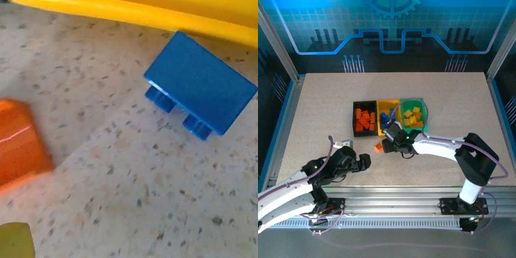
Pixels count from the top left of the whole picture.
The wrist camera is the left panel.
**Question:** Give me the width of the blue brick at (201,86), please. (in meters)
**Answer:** 0.019 meters

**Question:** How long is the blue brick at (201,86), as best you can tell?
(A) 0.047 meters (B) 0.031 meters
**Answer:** B

